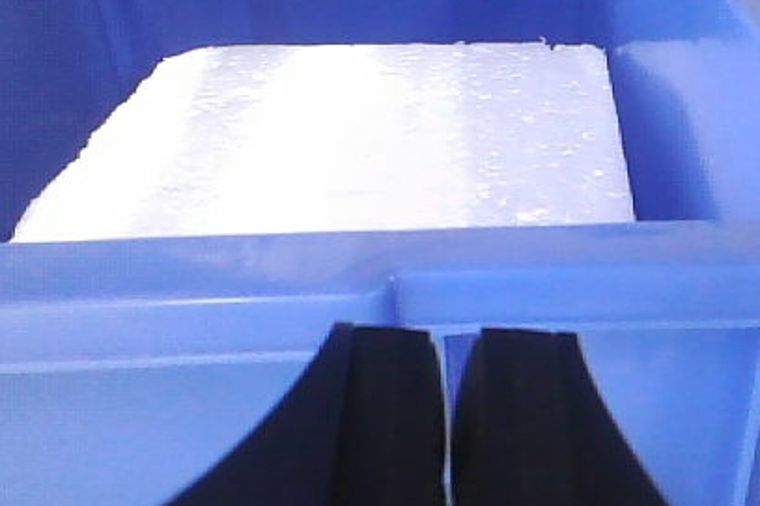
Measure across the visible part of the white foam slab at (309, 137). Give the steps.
Real size: about 24.5 cm
Edge pixels: (85, 145), (619, 128)
Size in the image = sqrt((619 - 85)^2 + (145 - 128)^2) = 534 px
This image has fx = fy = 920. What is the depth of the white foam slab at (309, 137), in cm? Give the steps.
Distance from the camera = focal length * real size / size in the image = 920 * 24.5 / 534 = 42.2 cm
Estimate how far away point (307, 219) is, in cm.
36.1
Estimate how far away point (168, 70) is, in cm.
51.9
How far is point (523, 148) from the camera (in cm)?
39.7
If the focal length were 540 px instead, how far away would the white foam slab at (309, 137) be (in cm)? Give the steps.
Distance from the camera = focal length * real size / size in the image = 540 * 24.5 / 534 = 24.8 cm
